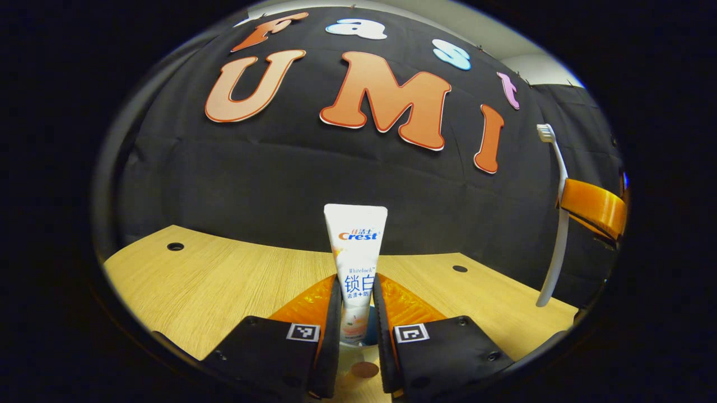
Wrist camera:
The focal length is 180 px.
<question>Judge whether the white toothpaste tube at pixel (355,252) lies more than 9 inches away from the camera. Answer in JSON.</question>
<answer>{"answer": false}</answer>
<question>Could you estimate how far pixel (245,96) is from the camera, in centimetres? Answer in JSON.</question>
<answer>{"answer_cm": 35.9}</answer>
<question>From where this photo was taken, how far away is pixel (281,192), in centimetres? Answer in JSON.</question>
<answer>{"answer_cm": 46.6}</answer>
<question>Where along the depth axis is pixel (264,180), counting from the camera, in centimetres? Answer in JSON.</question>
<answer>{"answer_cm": 44.7}</answer>
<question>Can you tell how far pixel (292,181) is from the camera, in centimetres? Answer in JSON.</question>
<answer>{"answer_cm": 46.3}</answer>
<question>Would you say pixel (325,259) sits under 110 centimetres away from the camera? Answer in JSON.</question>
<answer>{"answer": true}</answer>
